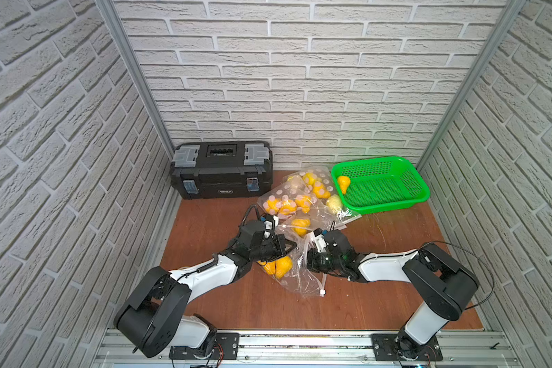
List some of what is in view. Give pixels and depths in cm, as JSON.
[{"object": "black plastic toolbox", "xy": [222, 169], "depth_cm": 98.4}]
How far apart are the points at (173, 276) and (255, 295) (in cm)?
43.1
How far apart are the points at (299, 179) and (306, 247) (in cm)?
35.6
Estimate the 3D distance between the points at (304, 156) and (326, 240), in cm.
56.9
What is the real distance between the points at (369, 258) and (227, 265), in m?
0.361
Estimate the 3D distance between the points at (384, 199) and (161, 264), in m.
0.946
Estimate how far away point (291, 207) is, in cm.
100.1
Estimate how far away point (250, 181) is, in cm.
101.2
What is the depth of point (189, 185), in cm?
100.6
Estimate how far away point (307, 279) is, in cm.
82.8
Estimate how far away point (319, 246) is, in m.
0.835
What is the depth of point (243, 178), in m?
1.002
